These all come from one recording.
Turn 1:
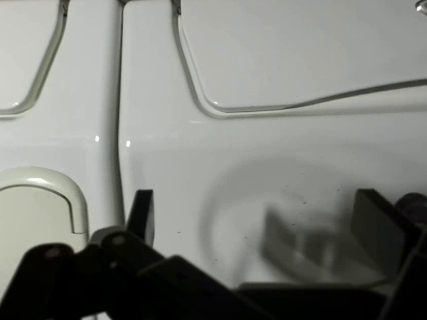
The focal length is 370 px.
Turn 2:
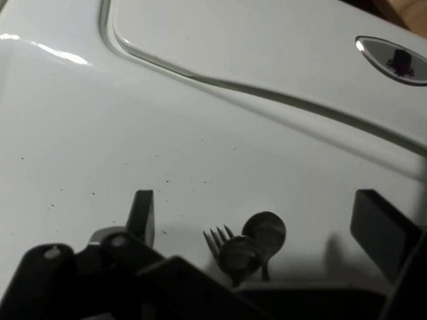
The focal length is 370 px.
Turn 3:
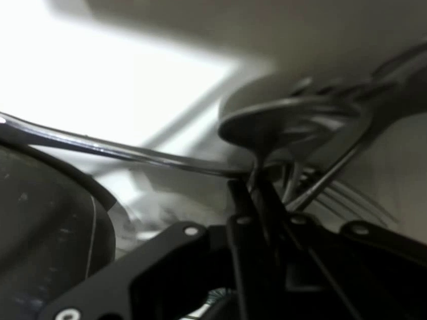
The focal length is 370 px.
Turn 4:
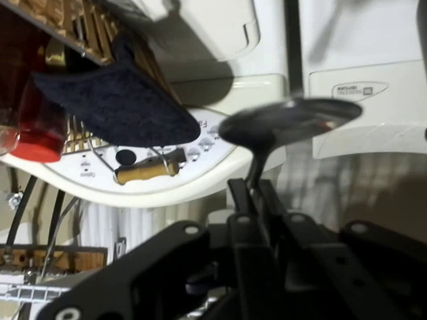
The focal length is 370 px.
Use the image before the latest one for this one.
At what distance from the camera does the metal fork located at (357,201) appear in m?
It's 0.191 m away.
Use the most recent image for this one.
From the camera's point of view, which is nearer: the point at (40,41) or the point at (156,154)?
Looks like the point at (40,41).
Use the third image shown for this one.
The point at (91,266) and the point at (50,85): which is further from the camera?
The point at (91,266) is further.
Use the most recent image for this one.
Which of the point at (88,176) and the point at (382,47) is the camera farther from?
The point at (88,176) is further.
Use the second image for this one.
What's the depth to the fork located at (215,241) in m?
0.344 m, roughly.
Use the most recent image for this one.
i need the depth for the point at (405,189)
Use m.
I'd say 0.785 m.
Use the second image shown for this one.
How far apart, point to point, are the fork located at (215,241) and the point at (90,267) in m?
The distance is about 0.243 m.
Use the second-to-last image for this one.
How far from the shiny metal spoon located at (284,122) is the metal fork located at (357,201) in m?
That's roughly 0.084 m.
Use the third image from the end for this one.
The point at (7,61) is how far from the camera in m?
Its depth is about 0.307 m.
